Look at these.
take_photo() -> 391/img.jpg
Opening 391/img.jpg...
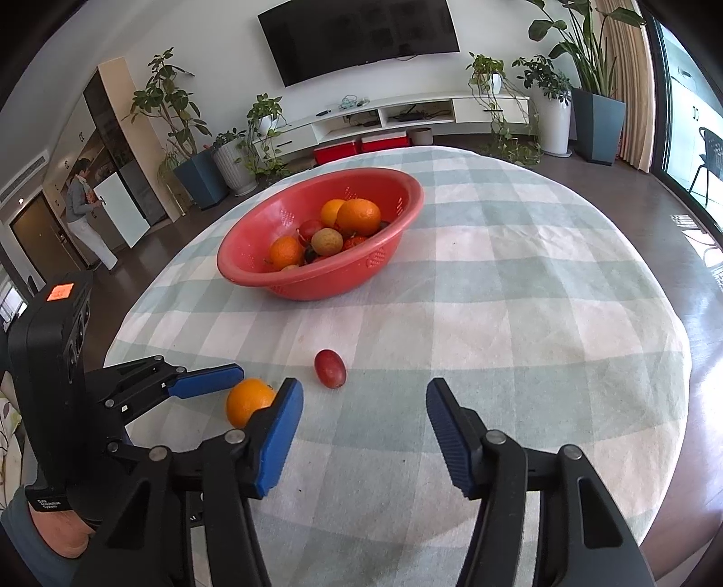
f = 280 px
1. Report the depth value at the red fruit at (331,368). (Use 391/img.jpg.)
The red fruit at (331,368) has a depth from the camera of 17.4 centimeters.
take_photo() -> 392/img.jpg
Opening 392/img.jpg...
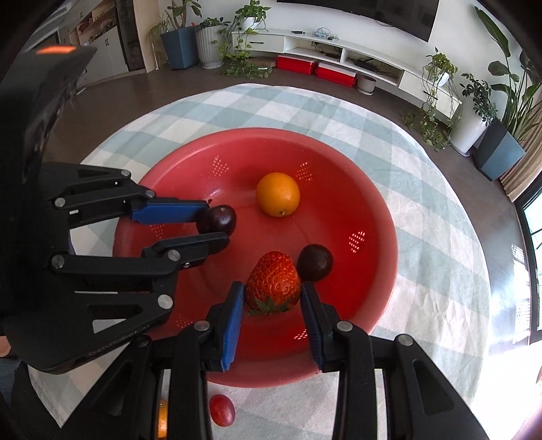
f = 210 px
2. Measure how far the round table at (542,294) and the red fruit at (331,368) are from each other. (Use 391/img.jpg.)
The straight-line distance between the round table at (542,294) and the red fruit at (331,368) is 16.6 centimeters.
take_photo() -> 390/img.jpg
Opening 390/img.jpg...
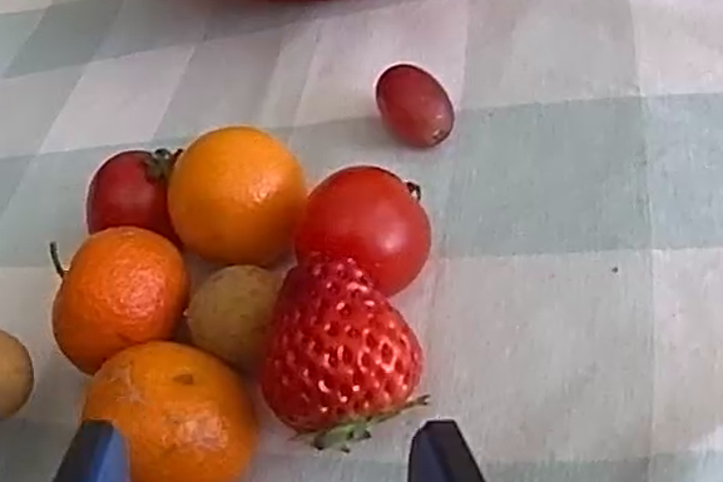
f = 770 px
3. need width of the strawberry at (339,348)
A grasp on the strawberry at (339,348) requires a jaw opening of about 3.0 centimeters.
